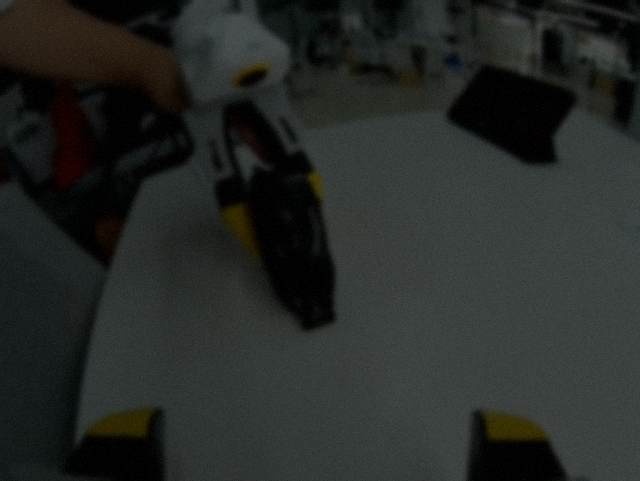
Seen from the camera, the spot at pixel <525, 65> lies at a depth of 381.0 cm.
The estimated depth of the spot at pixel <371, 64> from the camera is 425.3 cm.
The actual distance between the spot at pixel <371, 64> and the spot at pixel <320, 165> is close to 465.3 cm.
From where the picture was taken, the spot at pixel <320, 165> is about 42.6 cm away.
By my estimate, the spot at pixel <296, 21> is 449.0 cm from the camera.
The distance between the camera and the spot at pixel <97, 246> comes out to 88.3 cm.
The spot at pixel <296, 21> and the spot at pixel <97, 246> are 517.1 cm apart.
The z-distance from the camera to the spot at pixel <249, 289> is 25.3 cm.
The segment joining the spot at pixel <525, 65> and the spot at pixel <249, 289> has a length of 566.7 cm.
